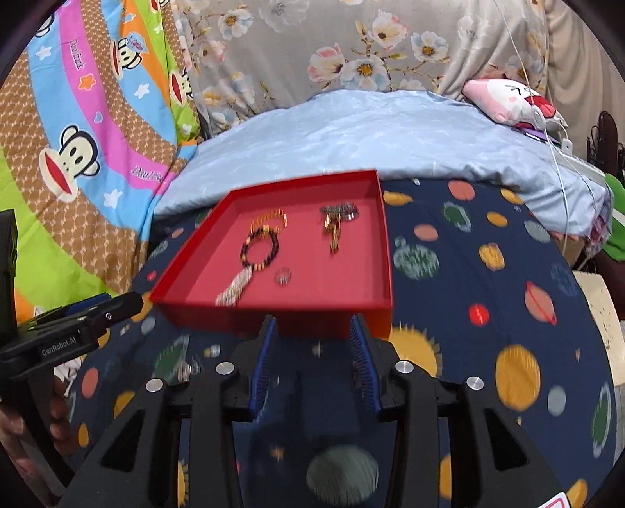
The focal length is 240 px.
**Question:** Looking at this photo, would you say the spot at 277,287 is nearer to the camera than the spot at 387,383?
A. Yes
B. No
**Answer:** B

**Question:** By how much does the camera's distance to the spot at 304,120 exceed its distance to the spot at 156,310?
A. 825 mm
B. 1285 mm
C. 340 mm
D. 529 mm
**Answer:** D

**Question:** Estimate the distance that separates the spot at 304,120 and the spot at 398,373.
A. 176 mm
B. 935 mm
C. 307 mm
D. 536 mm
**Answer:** B

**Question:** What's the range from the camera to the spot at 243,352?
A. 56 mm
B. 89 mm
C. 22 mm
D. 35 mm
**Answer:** B

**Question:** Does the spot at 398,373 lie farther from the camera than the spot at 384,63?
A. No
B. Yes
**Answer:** A

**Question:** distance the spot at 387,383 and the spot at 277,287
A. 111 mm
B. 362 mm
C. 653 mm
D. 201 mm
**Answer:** D

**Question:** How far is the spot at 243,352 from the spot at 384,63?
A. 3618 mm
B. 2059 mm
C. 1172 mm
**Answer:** C

